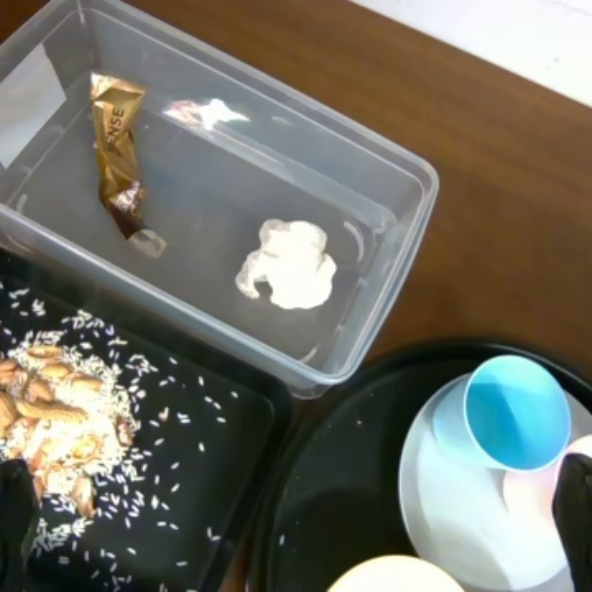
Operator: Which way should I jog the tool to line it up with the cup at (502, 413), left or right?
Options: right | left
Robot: right
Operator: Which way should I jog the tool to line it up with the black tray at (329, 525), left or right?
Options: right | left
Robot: right
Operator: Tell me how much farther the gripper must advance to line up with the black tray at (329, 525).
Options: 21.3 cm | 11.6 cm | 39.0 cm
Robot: 21.3 cm
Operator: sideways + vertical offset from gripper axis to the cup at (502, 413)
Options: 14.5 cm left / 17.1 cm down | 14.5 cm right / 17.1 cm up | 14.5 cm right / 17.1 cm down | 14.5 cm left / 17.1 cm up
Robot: 14.5 cm right / 17.1 cm down
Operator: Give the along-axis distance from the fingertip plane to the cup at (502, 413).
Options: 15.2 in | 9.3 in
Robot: 9.3 in
